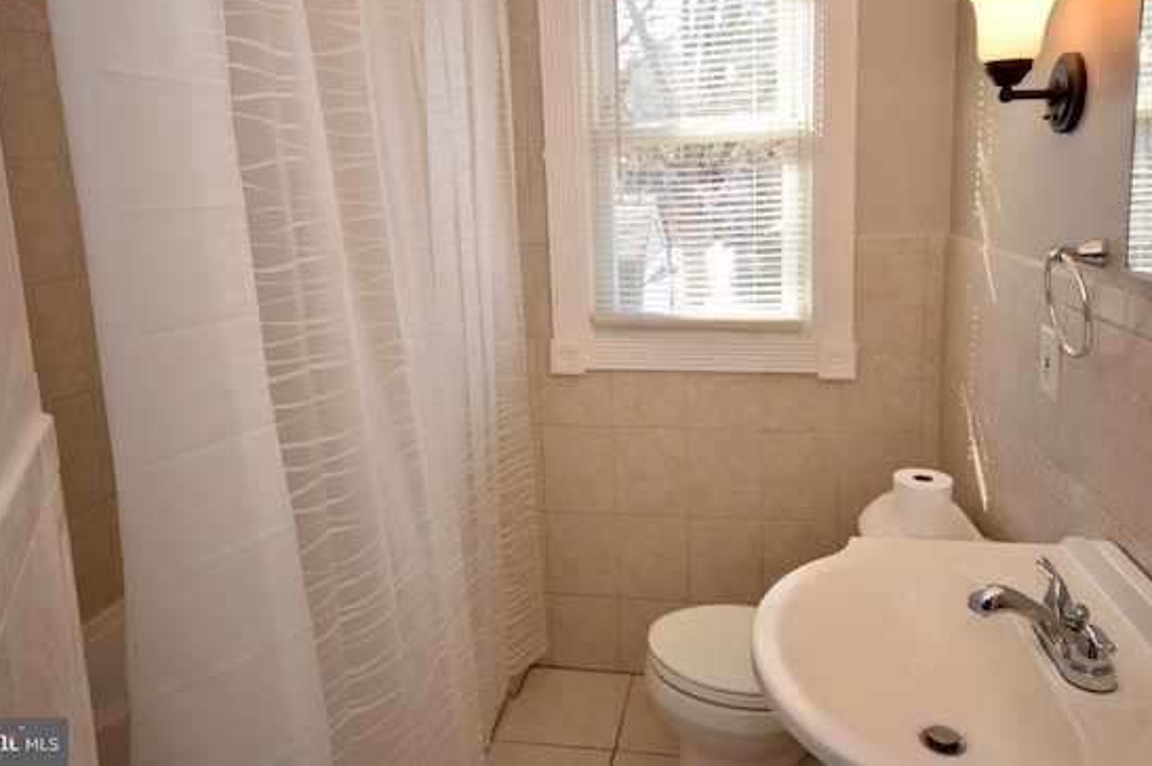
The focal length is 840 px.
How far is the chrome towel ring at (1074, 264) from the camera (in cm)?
123.8
